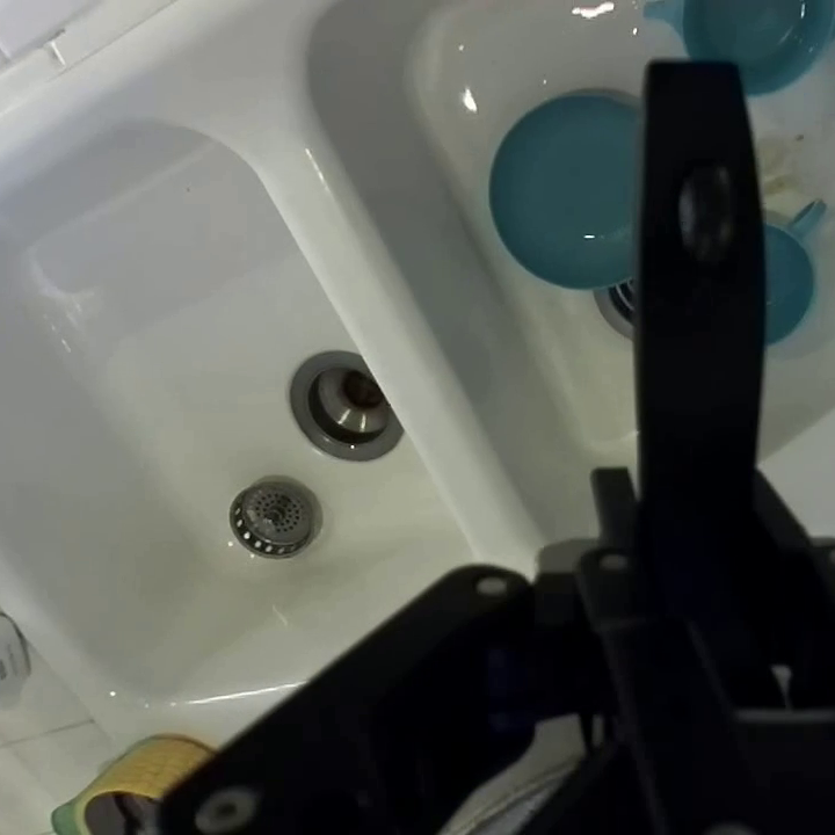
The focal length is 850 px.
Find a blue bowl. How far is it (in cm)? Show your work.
Location: (564, 172)
Edge pixels: (559, 285), (566, 95)
Span in the image = sqrt((566 - 559)^2 + (285 - 95)^2) = 190 px
True span: about 14.0 cm
Distance = focal length * true span / span in the image = 850 * 14.0 / 190 = 62.6 cm
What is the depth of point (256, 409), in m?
0.826
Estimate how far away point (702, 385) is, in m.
0.135
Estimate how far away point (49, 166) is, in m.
0.533
